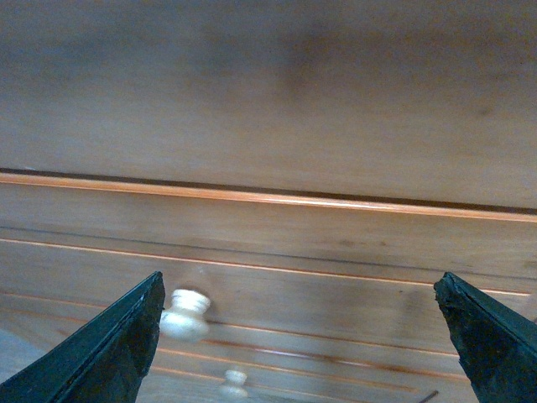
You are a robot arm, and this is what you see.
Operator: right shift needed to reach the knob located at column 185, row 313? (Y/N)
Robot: N.
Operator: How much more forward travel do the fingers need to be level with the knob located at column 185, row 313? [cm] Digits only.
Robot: 1.8
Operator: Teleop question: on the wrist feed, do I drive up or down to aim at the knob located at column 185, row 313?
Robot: down
